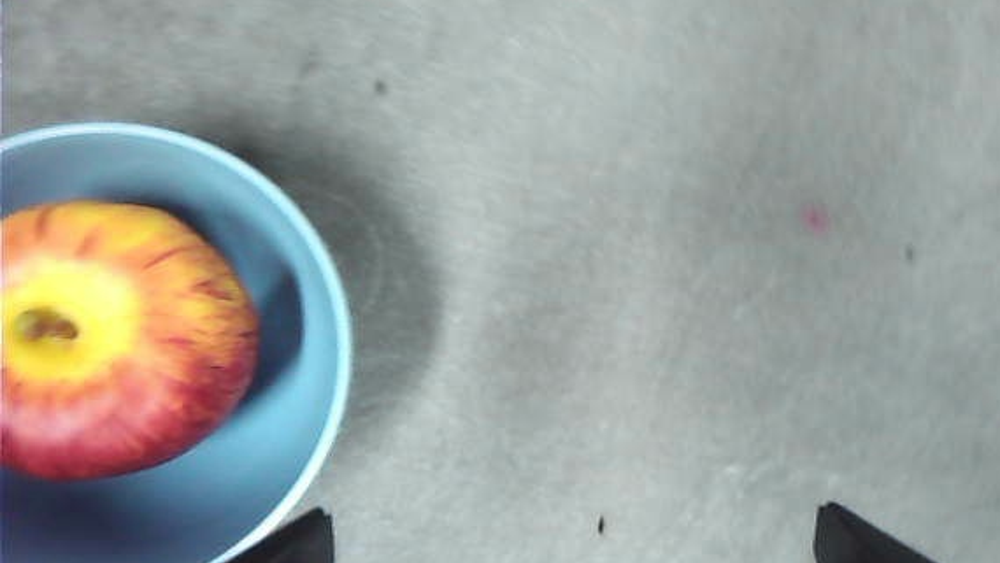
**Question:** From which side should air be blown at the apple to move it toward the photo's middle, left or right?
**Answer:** Left

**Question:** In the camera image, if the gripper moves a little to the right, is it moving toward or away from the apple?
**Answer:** Away from

